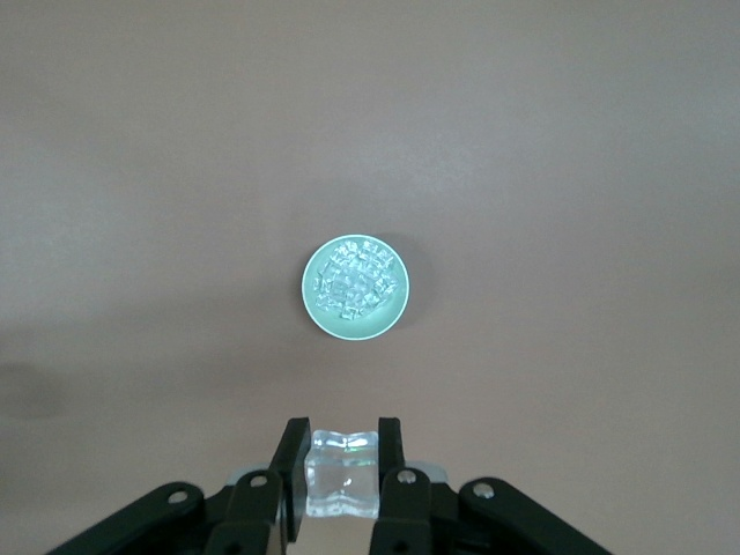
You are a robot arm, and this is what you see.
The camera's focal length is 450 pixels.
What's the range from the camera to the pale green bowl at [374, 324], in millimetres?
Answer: 585 mm
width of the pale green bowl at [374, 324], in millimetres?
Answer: 135 mm
